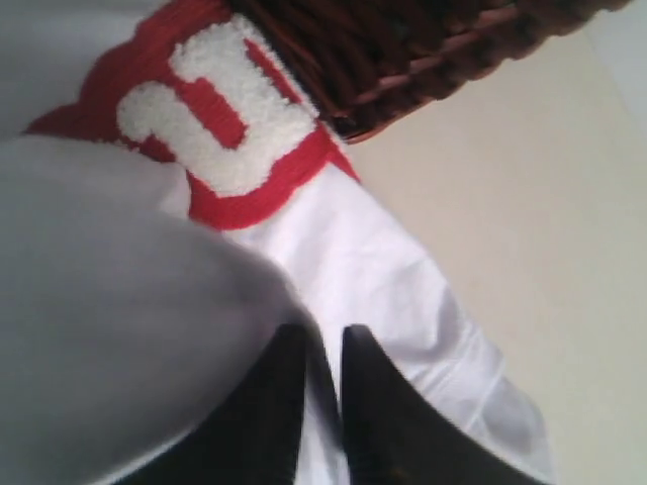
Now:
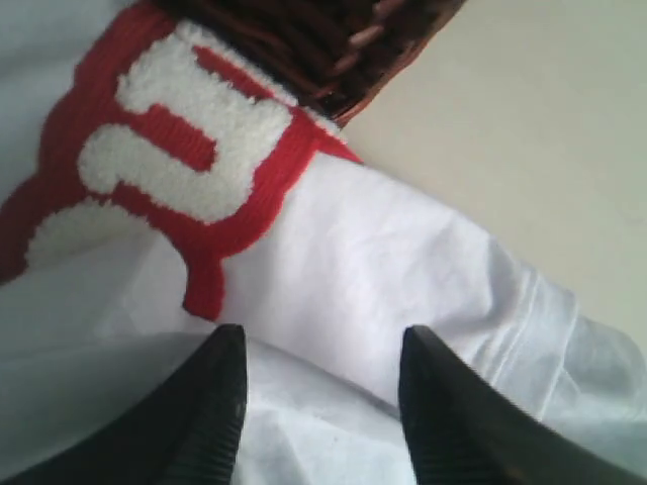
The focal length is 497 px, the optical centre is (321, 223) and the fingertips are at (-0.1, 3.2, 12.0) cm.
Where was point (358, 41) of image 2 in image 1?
[386, 83]
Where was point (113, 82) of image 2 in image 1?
[170, 47]
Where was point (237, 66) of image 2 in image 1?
[276, 67]
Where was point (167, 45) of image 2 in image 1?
[223, 31]
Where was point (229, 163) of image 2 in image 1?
[254, 148]
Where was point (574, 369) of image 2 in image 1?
[488, 418]
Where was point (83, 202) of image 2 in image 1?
[113, 142]
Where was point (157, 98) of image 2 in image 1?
[205, 73]
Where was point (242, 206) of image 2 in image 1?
[254, 190]
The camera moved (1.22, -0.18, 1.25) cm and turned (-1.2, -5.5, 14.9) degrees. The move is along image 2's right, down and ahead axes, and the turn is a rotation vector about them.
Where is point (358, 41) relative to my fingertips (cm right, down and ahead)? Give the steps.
Match in image 1: (386, 83)
Lens distortion: small
Corrected for the turn = (386, 83) rotated by (1.2, 5.5, -14.9) degrees = (395, 51)
Shift in x = 395 - 358 = 37 px
Pixels from centre = 395 - 321 = 74 px
Depth = (focal length * move right - pixels from centre * move ahead) / shift = (497 * 1.22 - 74 * 1.25) / 37 = (606.34 - 92.5) / 37 = 513.84 / 37 = 13.9 cm
Right of the camera = (x - centre x) * depth / focal length = (358 - 321) * 13.9 / 497 = 1.0 cm
Down from the camera = (y - centre y) * depth / focal length = (41 - 223) * 13.9 / 497 = -5.1 cm
From the fingertips = (right, down, depth) - fingertips = (1.0, -5.1, 13.9) - (-0.1, 3.2, 12.0) = (1.1, -8.3, 1.9) cm
Between the fingers? no
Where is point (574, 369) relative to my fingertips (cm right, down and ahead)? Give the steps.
Match in image 1: (488, 418)
Lens distortion: small
Corrected for the turn = (488, 418) rotated by (1.2, 5.5, -14.9) degrees = (587, 357)
Shift in x = 587 - 574 = 13 px
Pixels from centre = 587 - 321 = 266 px
Depth = (focal length * move right - pixels from centre * move ahead) / shift = (497 * 1.22 - 266 * 1.25) / 13 = (606.34 - 332.5) / 13 = 273.84 / 13 = 21.1 cm
Right of the camera ~ 10.6 cm
Down from the camera ~ 6.1 cm
From the fingertips = (right, down, depth) - fingertips = (10.6, 6.1, 21.1) - (-0.1, 3.2, 12.0) = (10.7, 2.9, 9.1) cm
Between the fingers? no
